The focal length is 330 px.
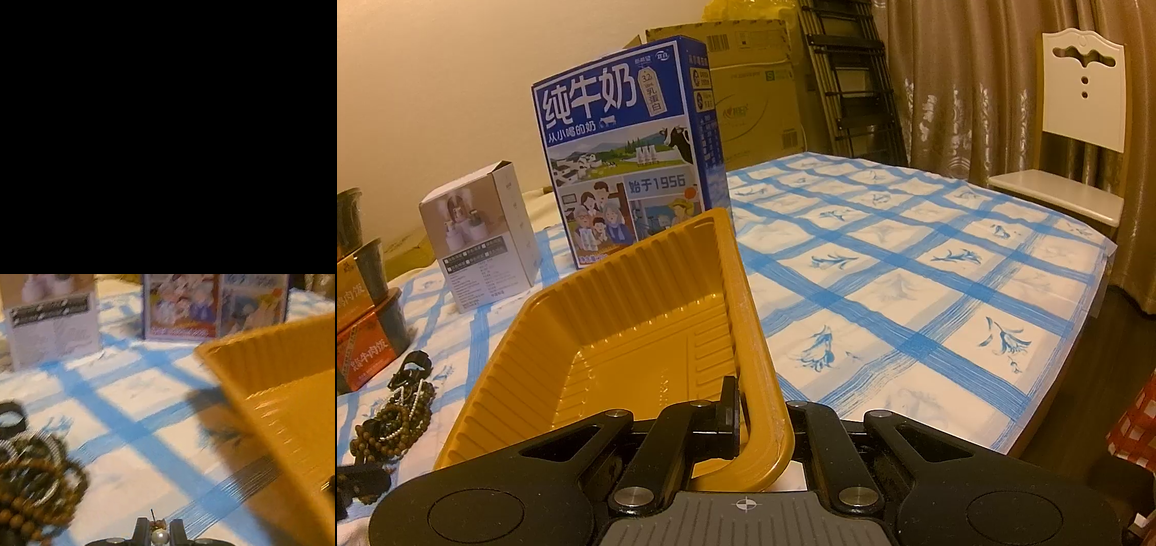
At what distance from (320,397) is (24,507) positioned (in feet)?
1.00

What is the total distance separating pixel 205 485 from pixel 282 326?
20.5 cm

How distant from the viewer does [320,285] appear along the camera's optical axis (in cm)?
167.4

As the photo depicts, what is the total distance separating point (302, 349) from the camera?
35.7cm

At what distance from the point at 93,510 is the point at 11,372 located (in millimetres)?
295

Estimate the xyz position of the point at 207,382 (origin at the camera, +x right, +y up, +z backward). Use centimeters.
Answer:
(4.8, 3.3, -39.3)

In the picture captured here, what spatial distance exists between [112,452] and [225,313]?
1.012 ft

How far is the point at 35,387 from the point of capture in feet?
1.27

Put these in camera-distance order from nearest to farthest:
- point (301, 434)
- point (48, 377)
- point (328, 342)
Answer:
point (301, 434) → point (328, 342) → point (48, 377)

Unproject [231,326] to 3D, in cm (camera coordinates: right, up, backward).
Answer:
(9.8, 13.0, -49.7)

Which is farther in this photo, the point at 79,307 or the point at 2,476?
the point at 79,307

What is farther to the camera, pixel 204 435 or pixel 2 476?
pixel 204 435

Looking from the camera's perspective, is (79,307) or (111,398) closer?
(111,398)

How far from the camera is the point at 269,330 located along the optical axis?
34.4cm

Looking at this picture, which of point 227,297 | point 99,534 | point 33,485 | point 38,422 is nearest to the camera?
point 99,534

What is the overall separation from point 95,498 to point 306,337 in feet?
0.94

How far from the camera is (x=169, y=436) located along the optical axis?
30.3 centimetres

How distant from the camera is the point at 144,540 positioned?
107mm

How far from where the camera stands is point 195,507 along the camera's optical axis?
0.754ft

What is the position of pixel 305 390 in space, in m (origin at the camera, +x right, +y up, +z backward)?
(0.154, 0.025, -0.351)

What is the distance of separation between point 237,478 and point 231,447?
0.128ft

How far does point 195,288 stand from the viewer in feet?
1.55

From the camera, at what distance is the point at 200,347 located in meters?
0.34
